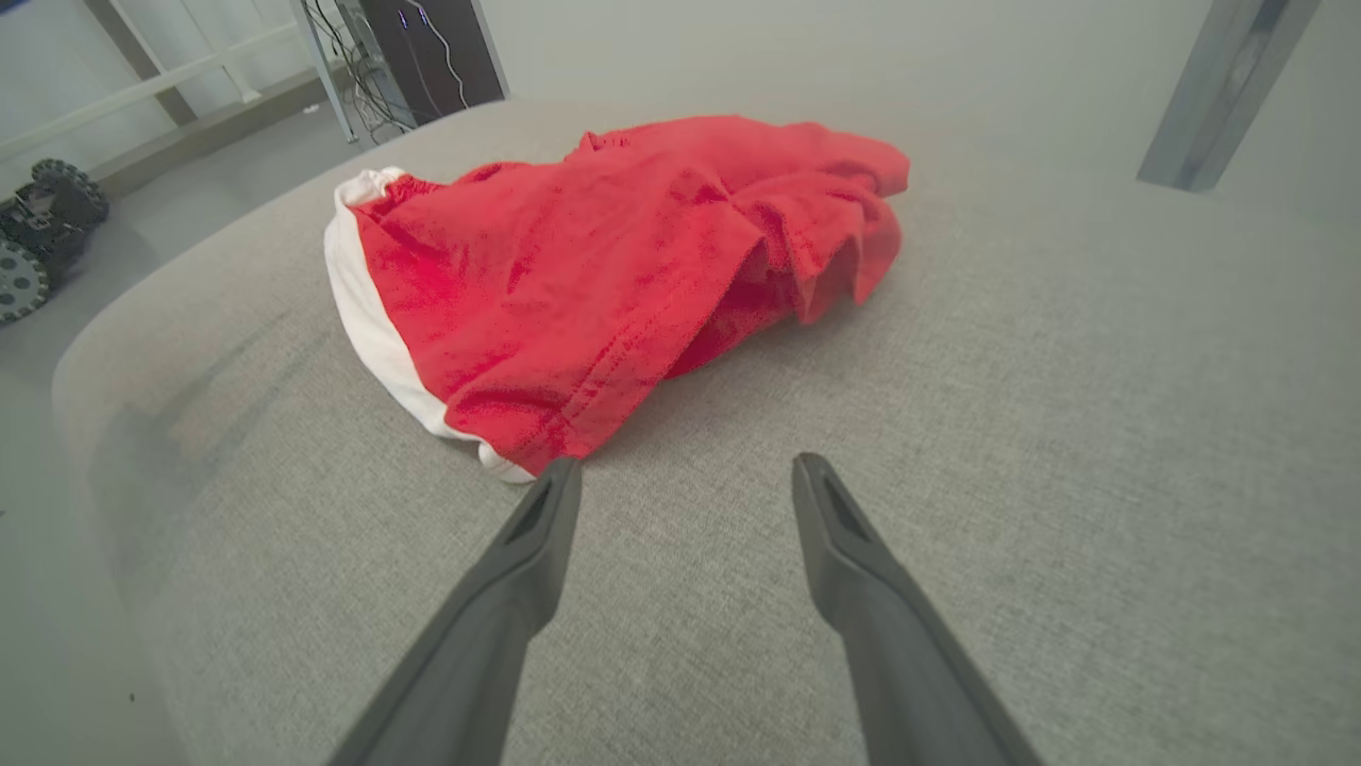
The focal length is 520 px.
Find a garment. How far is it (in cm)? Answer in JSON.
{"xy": [545, 285], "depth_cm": 18.9}
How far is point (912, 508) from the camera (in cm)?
15.5
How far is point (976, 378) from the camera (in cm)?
18.2
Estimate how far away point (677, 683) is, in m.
0.140
